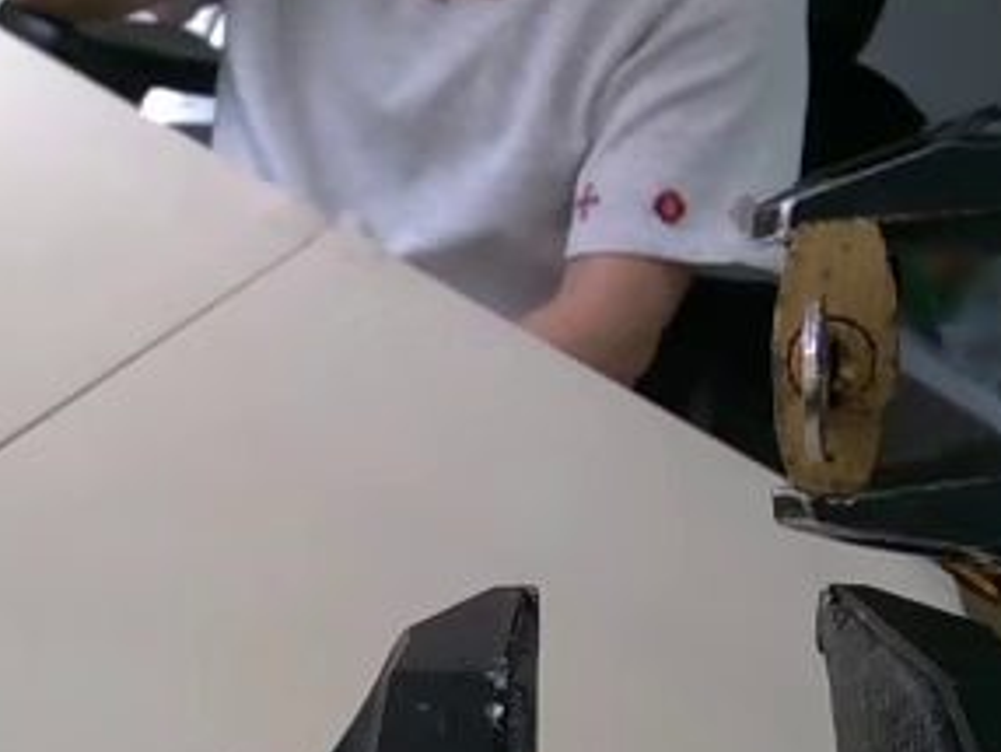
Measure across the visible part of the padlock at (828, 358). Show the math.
True size ≈ 1.1 cm
Opposite edges: (775, 358), (894, 358)
Size in the image = 894 - 775 = 119 px
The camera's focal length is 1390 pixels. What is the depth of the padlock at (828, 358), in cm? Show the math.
Distance = focal length · true size / size in the image = 1390 · 1.1 / 119 = 12.8 cm
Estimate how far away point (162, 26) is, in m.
0.923
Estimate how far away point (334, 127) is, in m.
0.888
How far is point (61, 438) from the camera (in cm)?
42.0
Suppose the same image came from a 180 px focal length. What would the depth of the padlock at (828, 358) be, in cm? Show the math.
Distance = focal length · true size / size in the image = 180 · 1.1 / 119 = 1.7 cm
